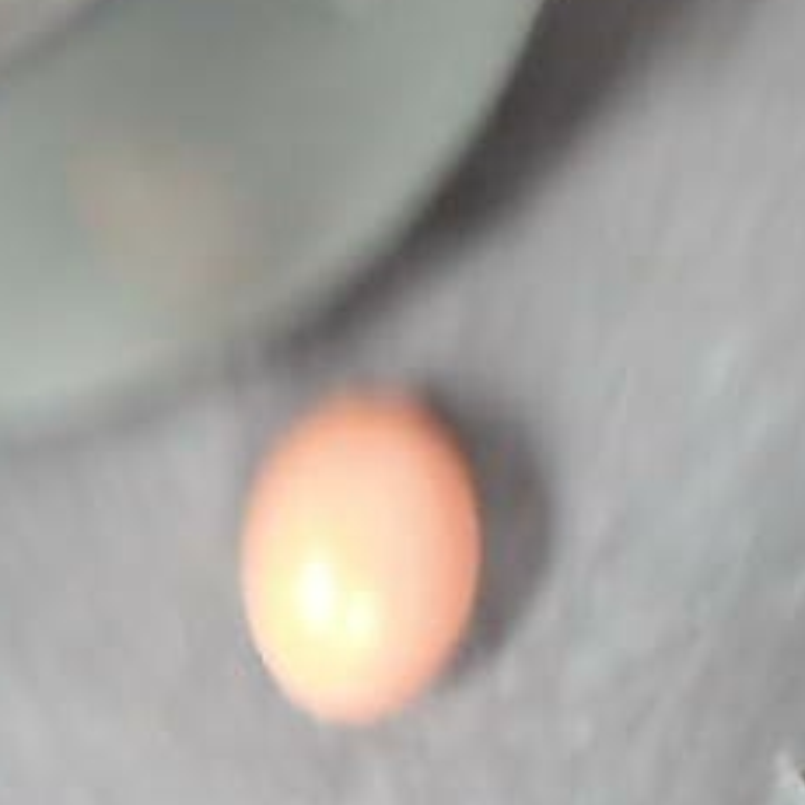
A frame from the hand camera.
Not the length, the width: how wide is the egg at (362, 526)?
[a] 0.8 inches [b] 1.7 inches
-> b
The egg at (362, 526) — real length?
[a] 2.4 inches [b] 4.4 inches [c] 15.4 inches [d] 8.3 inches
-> a
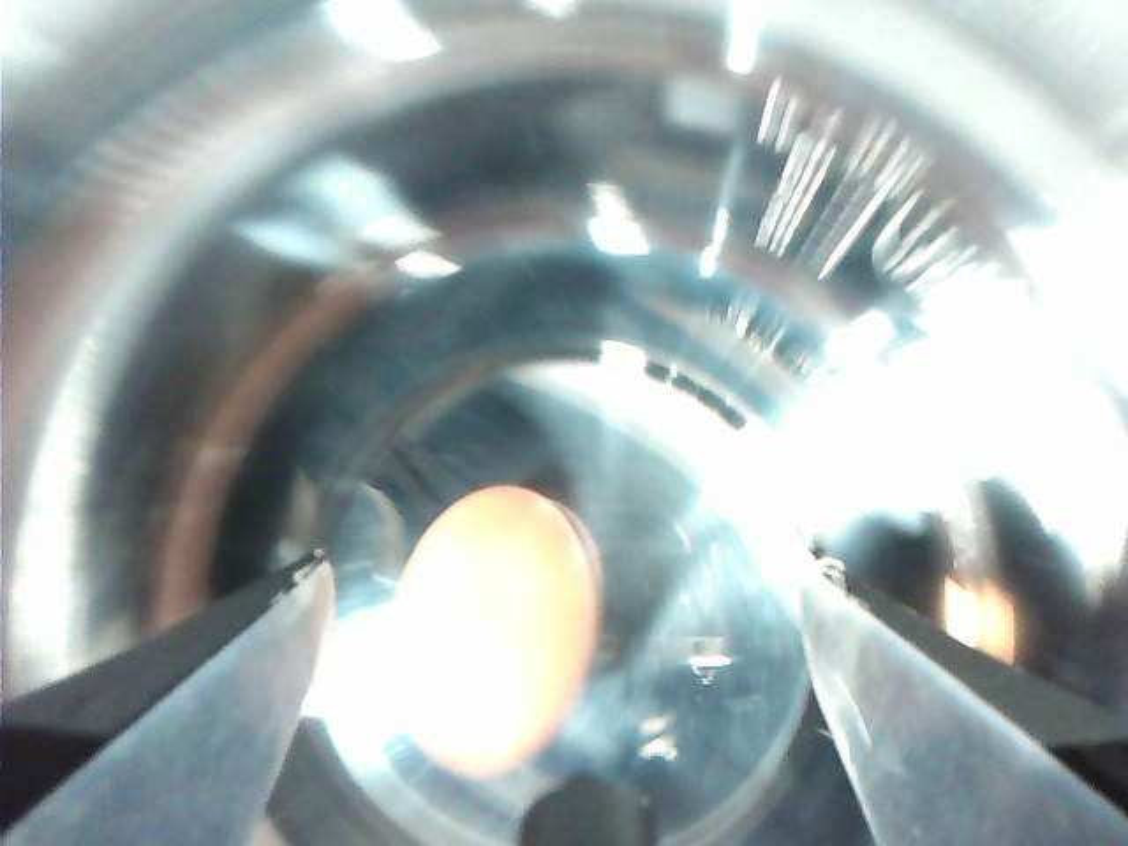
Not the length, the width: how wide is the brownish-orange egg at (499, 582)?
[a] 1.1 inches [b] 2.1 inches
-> b
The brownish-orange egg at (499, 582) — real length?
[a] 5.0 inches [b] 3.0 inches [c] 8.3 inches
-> b
